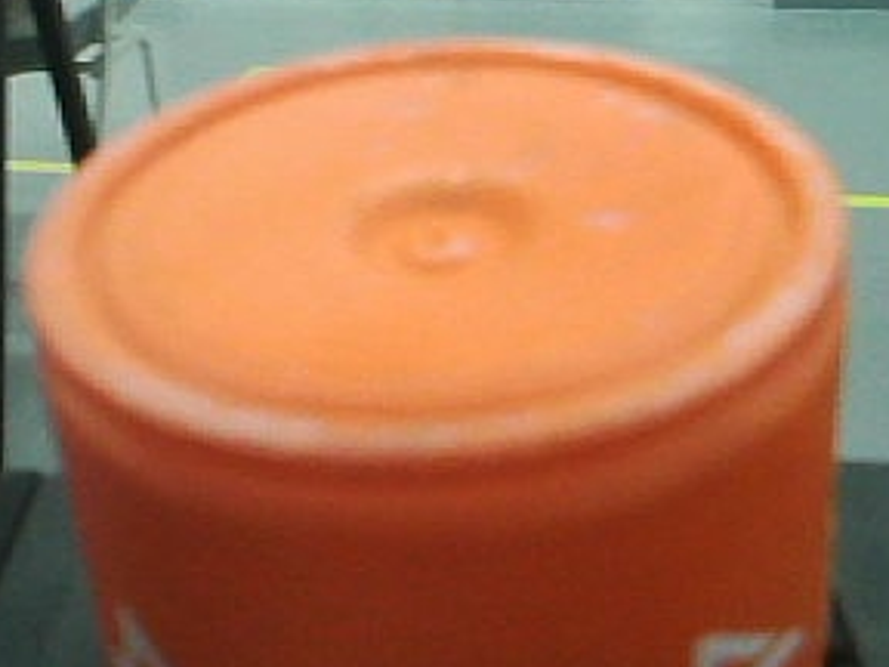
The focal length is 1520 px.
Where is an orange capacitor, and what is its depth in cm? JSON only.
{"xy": [442, 480], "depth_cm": 6.7}
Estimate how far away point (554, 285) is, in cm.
7.7
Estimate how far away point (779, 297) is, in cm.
7.4
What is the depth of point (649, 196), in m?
0.083
